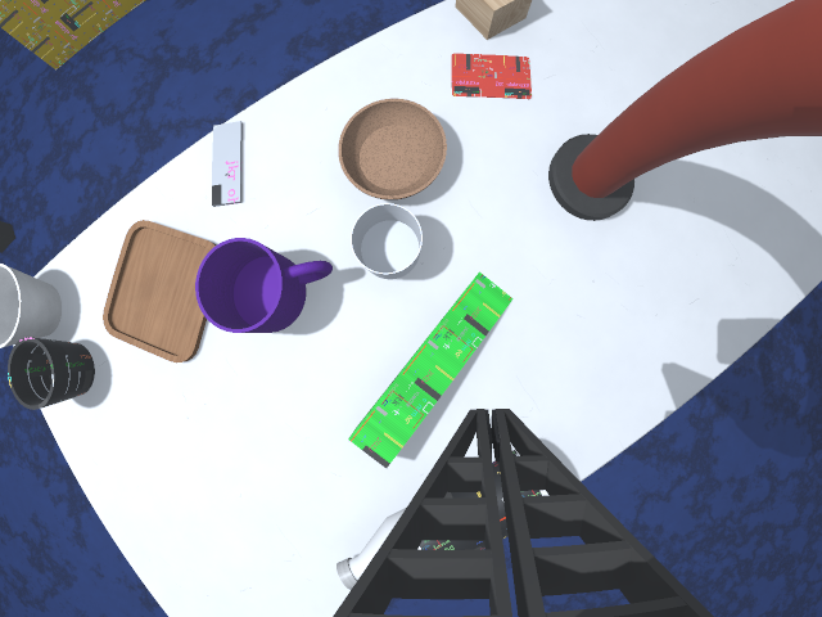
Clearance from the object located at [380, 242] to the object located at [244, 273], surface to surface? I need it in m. 0.02 m
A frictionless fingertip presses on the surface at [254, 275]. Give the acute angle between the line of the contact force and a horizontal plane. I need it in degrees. 90 degrees
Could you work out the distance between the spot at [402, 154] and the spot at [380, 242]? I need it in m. 0.09 m
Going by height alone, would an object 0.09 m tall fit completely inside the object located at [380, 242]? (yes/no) No
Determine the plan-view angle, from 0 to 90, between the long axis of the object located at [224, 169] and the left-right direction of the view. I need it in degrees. 85 degrees
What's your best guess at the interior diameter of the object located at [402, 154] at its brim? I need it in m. 0.10 m
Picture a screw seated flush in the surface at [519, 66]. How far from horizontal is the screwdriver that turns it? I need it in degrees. 90 degrees
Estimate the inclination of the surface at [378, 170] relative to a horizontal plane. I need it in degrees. 0 degrees
